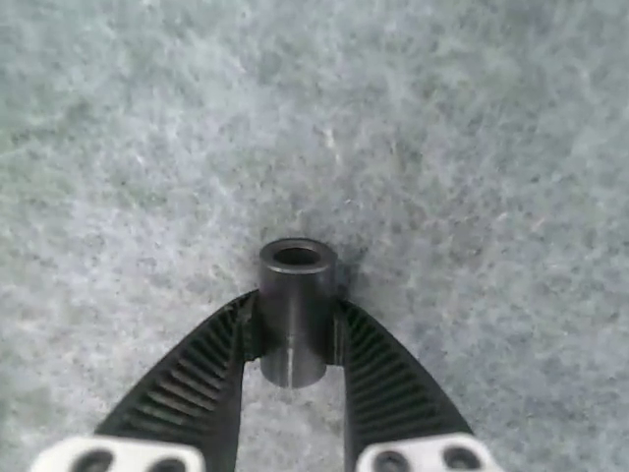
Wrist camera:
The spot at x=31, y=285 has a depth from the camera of 12.6 centimeters.
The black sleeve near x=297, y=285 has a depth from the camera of 10.5 centimeters.
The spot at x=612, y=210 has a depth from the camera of 11.9 centimeters.
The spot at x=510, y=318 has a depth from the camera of 12.8 centimeters.
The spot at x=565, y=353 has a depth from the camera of 13.1 centimeters.
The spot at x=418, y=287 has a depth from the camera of 12.5 centimeters.
